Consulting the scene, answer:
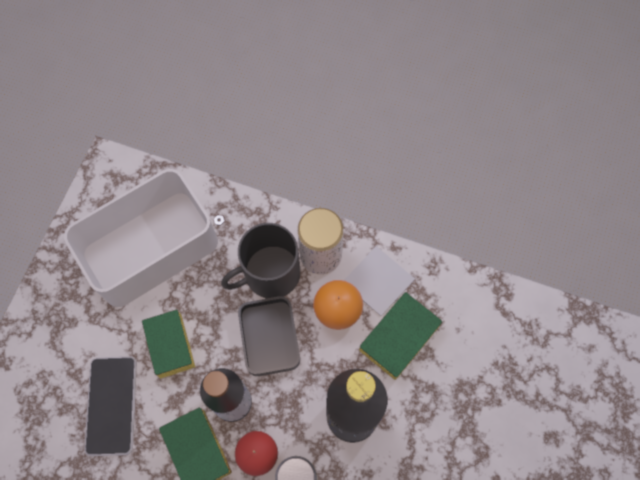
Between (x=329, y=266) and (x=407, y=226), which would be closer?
(x=329, y=266)

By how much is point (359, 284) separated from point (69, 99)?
1397 millimetres

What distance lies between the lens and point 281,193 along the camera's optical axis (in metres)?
2.10

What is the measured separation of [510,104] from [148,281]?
1406 mm

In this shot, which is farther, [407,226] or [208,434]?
[407,226]

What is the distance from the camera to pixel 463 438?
3.566ft

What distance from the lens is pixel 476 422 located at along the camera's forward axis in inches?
43.08

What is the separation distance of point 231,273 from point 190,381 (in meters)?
0.18

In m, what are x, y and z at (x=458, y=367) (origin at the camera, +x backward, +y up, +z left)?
(-1.121, -0.190, -0.206)

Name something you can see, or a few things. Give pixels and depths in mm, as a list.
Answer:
- can (320, 240): 1060 mm
- tray (268, 336): 1136 mm

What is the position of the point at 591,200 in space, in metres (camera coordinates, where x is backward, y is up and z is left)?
(-2.084, 0.109, -0.752)

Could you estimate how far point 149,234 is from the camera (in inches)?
46.92

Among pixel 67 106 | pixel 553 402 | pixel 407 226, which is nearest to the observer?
pixel 553 402

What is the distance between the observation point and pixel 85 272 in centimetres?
108.3

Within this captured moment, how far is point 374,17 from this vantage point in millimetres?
2288

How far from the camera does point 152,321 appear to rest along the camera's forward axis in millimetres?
1111

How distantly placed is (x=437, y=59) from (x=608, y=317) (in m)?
1.28

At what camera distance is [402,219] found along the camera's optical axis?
207.0 cm
